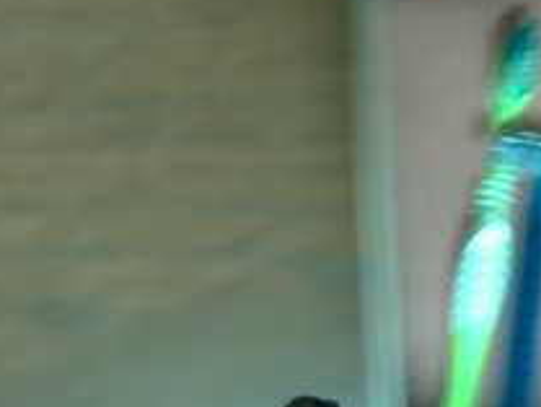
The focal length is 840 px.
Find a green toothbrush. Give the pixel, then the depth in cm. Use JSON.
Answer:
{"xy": [472, 294], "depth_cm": 27.0}

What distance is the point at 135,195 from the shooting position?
291 mm

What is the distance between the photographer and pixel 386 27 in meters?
0.28

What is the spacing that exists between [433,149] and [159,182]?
0.09 metres

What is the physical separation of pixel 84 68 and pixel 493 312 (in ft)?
0.52

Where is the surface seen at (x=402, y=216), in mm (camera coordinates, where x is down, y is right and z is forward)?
(4, 45, 281)

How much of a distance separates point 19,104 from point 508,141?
16.2cm

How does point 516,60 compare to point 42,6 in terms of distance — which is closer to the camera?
point 516,60

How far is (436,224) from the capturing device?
0.28 m

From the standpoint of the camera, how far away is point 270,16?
0.947ft

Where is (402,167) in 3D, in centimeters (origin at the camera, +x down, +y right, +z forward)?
(-1.2, 4.5, 28.1)

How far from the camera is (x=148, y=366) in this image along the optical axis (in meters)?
0.29

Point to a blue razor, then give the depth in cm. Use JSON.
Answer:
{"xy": [516, 359], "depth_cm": 27.2}

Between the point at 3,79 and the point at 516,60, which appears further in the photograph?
the point at 3,79

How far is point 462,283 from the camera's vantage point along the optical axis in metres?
0.27

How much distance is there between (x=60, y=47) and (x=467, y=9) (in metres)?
0.14

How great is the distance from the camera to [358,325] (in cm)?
28.2

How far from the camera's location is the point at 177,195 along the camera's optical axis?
28.9cm
